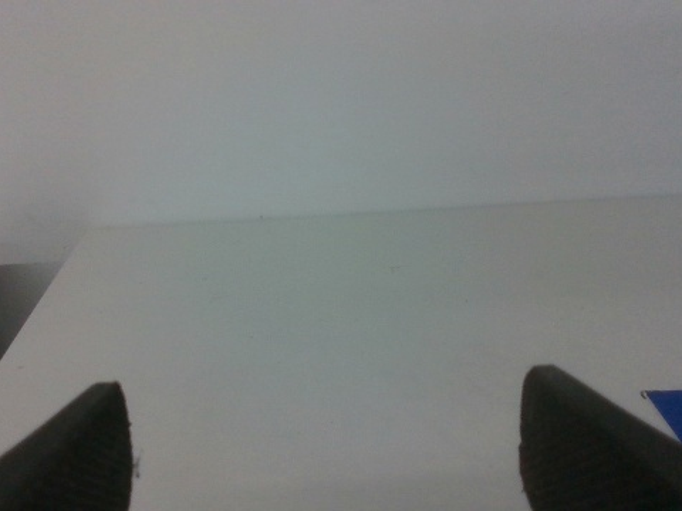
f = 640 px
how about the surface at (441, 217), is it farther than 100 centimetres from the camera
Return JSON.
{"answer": false}

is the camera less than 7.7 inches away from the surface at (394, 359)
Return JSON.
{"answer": false}

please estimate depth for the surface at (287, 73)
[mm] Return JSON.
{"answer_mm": 572}

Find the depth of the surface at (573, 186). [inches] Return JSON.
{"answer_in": 25.1}

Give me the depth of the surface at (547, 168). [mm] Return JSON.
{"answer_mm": 627}

